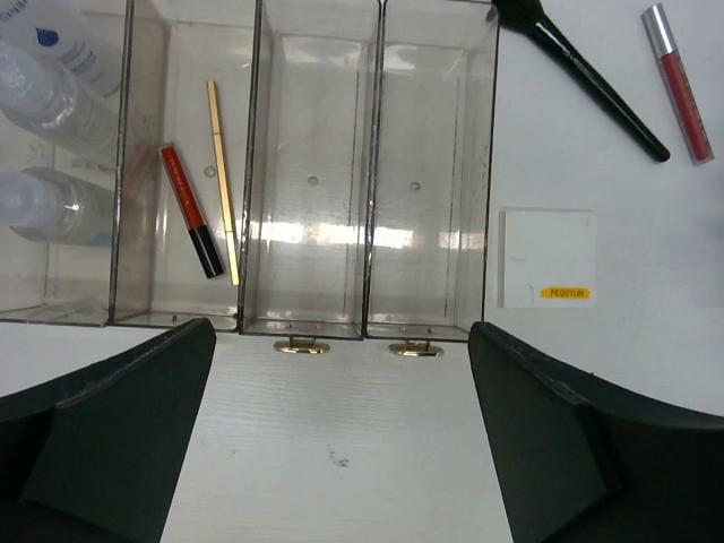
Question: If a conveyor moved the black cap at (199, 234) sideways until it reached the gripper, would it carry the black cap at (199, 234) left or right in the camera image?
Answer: right

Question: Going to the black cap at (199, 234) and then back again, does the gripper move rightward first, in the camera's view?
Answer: no

